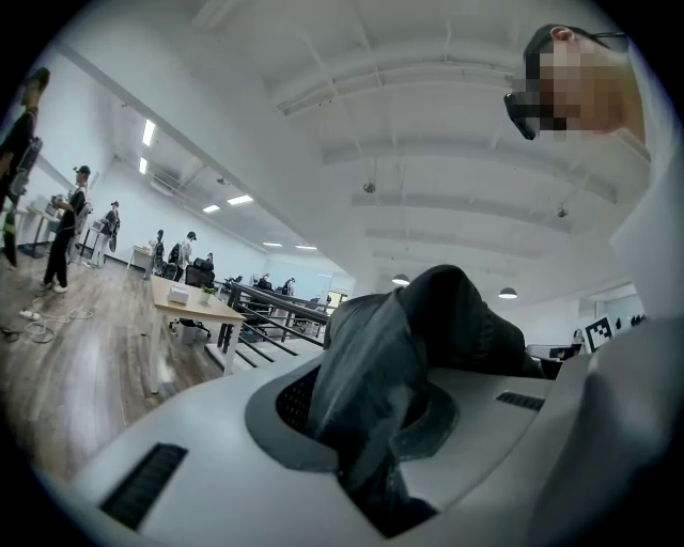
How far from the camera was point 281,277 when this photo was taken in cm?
578.8

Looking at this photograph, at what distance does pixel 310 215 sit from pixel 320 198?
16.72 inches

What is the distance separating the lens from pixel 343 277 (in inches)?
238.95

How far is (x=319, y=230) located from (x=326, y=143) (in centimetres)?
164.1

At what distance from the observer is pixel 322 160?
2624 mm

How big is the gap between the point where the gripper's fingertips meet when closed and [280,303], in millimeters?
1453

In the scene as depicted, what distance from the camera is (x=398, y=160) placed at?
7.543 ft

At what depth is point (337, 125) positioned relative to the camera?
1.928 m

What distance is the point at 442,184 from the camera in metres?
2.561

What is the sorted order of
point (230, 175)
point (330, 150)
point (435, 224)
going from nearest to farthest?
point (230, 175) < point (330, 150) < point (435, 224)

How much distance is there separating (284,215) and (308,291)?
3686 millimetres

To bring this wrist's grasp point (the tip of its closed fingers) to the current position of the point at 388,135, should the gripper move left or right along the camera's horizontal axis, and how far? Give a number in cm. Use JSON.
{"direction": "right", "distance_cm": 65.4}

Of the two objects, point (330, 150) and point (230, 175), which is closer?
point (230, 175)

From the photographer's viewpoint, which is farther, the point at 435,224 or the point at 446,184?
the point at 435,224

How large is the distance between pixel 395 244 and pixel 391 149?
3.294m

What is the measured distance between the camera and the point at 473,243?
3760 mm

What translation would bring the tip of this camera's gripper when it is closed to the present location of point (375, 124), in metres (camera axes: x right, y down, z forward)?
(0.446, -2.163, 1.687)

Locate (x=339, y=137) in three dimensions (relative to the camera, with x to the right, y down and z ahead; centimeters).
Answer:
(-7.1, -217.6, 214.9)

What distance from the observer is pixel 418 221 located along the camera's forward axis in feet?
12.899

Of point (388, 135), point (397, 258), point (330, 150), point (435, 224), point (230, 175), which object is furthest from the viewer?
point (397, 258)

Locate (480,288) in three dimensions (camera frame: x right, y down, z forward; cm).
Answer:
(534.9, 65.5, 520.2)

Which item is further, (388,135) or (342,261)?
(342,261)

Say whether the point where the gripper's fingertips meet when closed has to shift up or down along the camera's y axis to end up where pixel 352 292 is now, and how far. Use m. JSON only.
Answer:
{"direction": "down", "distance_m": 0.654}

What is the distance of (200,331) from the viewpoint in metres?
1.954

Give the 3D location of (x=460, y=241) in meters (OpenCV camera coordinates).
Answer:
(3.289, -0.861, 3.954)

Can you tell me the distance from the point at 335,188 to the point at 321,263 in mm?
3182

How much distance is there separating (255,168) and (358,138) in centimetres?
161.1
